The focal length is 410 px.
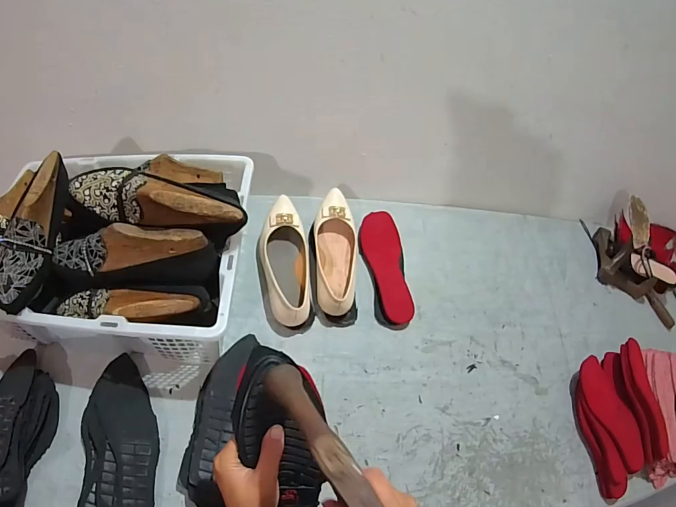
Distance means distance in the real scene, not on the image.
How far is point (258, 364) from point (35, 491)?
467 mm

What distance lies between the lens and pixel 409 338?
69.4cm

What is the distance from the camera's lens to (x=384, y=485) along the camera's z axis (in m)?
0.275

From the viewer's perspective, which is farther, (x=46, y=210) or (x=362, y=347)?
(x=362, y=347)

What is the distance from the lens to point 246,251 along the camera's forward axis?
767 mm

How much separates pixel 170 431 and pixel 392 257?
48.9 cm

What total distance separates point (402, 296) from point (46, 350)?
0.629m

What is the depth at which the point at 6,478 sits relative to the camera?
361 millimetres

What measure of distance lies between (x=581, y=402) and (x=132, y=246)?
0.784 metres

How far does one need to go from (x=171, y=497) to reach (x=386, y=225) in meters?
0.614

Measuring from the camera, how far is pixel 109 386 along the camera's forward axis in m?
0.517

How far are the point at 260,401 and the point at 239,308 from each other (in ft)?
1.269

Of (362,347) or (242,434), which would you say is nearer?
(242,434)

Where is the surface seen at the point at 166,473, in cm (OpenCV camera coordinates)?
(-23.4, 31.1, 48.6)

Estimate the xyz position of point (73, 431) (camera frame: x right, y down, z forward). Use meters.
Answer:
(-0.399, 0.271, 0.494)

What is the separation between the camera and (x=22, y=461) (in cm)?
40.2

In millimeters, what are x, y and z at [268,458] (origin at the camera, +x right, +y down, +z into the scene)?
(-53, 170, 311)

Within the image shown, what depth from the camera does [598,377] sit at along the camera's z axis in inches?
25.63

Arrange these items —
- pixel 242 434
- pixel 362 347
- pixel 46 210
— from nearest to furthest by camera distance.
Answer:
1. pixel 242 434
2. pixel 46 210
3. pixel 362 347

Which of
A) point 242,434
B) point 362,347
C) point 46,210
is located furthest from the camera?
point 362,347

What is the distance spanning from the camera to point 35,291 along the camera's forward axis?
451mm

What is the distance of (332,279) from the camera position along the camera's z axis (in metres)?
0.713
